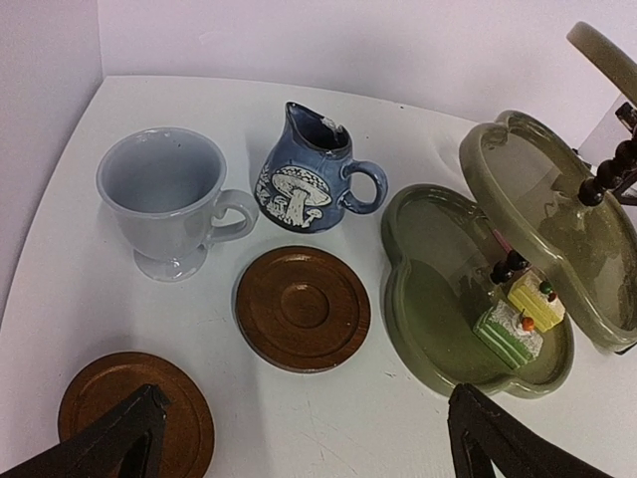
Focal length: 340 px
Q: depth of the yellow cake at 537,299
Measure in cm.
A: around 30.2 centimeters
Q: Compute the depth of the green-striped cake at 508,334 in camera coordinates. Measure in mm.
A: around 264 millimeters
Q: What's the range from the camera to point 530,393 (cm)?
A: around 25.3 centimeters
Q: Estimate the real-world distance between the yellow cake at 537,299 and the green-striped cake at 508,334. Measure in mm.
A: around 77 millimeters
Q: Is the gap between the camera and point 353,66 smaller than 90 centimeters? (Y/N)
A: Y
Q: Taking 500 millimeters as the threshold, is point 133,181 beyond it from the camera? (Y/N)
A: N
